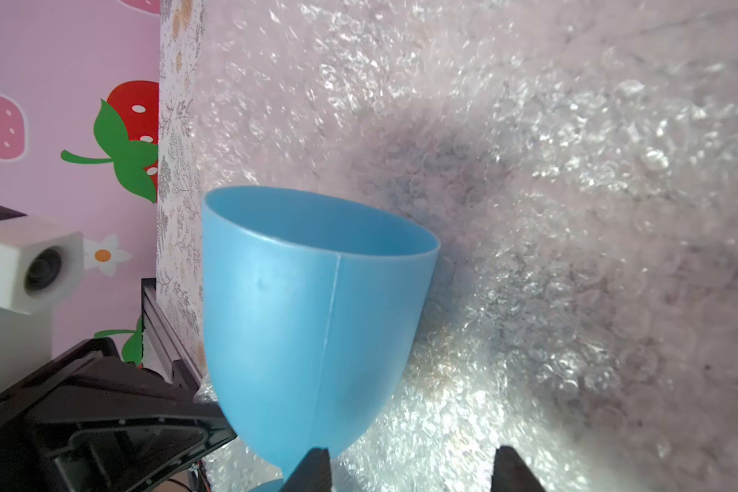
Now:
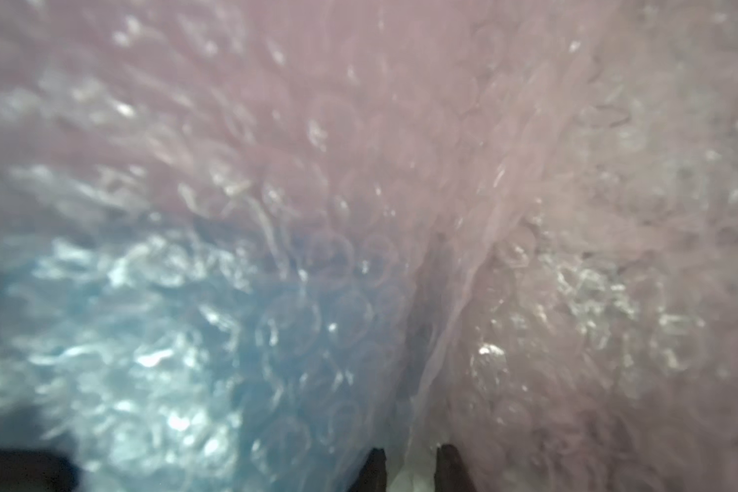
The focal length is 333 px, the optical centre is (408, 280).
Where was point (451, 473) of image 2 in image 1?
on the gripper
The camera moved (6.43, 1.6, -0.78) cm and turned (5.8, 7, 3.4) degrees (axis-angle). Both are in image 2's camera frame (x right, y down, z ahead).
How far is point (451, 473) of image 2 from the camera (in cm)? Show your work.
Match in image 1: it moves with the camera, so can't triangulate
Estimated depth ≈ 8.1 cm
